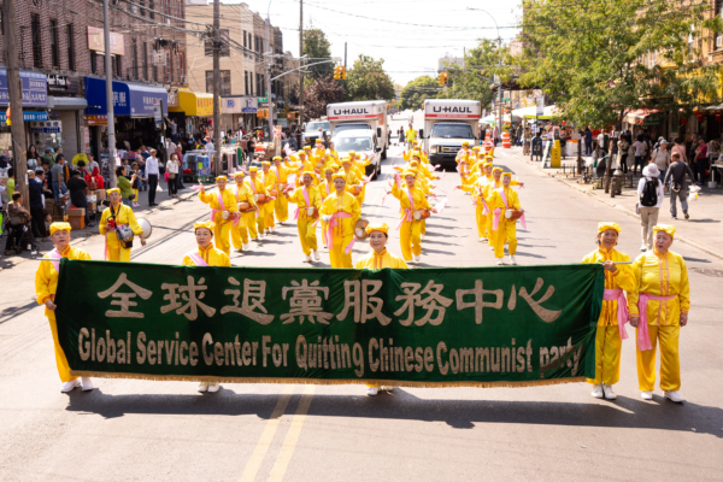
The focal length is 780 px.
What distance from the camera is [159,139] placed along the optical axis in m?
35.9

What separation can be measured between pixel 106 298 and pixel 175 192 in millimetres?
20286

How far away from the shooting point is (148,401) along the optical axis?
738 centimetres

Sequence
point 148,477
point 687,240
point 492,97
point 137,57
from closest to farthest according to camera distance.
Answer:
1. point 148,477
2. point 687,240
3. point 137,57
4. point 492,97

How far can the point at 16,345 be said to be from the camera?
949 cm

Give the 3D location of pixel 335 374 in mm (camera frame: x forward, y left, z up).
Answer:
(7297, 244, -1253)

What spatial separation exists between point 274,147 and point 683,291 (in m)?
37.5

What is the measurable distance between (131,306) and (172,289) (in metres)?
0.44

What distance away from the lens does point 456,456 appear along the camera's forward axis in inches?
238

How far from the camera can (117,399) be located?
24.5 ft

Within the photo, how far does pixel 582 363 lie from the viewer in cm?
718

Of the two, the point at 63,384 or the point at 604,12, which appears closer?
the point at 63,384

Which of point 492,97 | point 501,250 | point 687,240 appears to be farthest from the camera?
point 492,97

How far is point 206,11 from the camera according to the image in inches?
2495

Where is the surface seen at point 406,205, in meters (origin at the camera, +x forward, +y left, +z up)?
(13.51, -0.79, 0.62)

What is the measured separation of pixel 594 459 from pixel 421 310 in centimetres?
207

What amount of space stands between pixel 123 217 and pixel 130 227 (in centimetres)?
17

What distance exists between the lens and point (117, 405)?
7.29m

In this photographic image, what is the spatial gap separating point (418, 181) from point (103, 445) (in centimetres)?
1077

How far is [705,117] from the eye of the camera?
95.8 ft

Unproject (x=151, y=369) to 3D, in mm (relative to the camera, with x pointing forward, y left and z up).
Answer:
(7453, 2021, -1233)

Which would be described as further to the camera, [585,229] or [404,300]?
[585,229]
